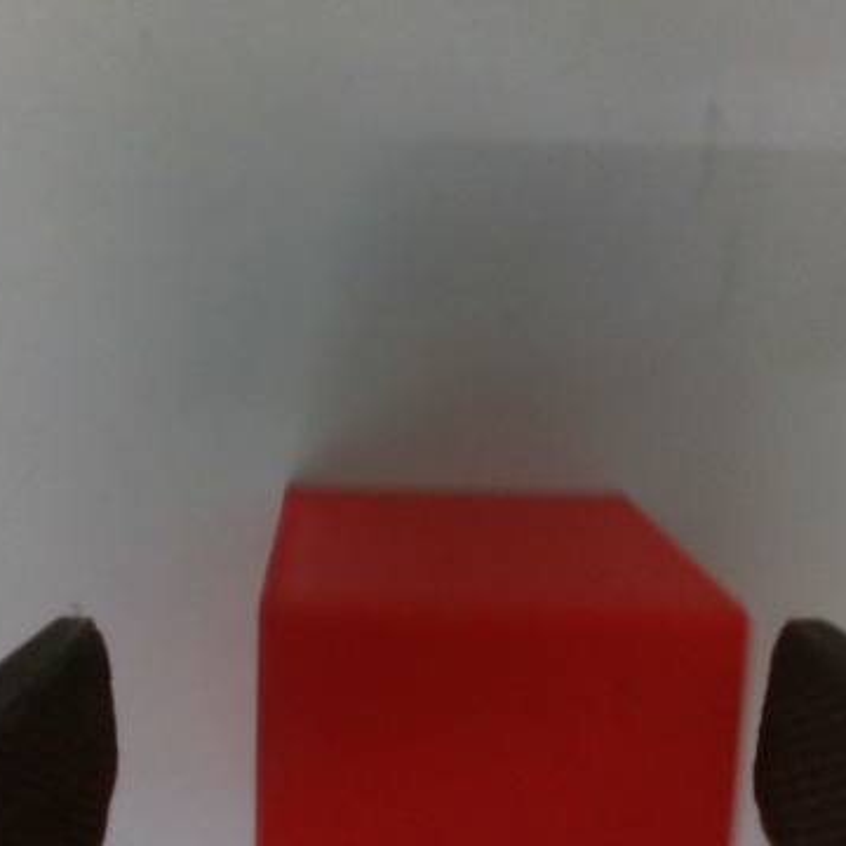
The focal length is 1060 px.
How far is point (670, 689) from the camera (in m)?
0.110
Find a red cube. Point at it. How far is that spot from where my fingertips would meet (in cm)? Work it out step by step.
Where the fingertips would meet: at (428, 715), depth ≈ 11.9 cm
Red cube: at (497, 659), depth ≈ 10.6 cm
Forward = object depth − fingertip depth = 10.6 − 11.9 = -1.3 cm
Right of the fingertips ≈ 0.6 cm
Down from the fingertips ≈ -0.9 cm
Distance = √(forward² + right² + down²) = √((-1.3)² + 0.6² + (-0.9)²) = 1.7 cm
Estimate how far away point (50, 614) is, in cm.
15.0
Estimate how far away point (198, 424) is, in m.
0.146
